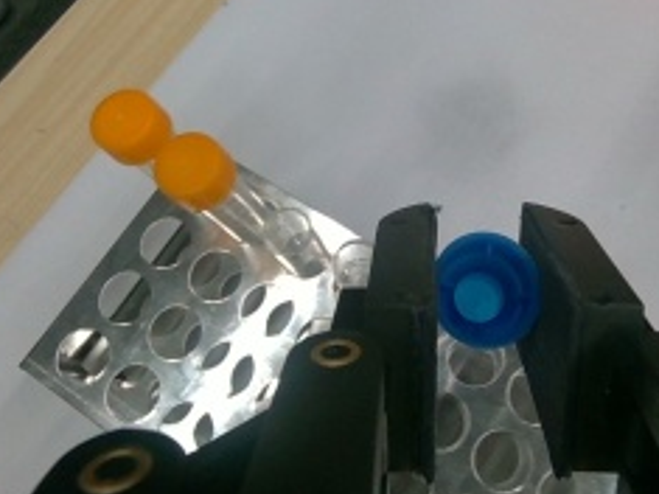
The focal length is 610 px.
Is it the orange cap at (130, 122) or the blue cap at (489, 282) that's closer to the camera? Use a full sentence. -> Between the orange cap at (130, 122) and the blue cap at (489, 282), the one more in the foreground is the blue cap.
How wide is the orange cap at (130, 122) where the fingers would close on it? Use a full sentence. -> Edge to edge, the orange cap at (130, 122) spans 1 inch.
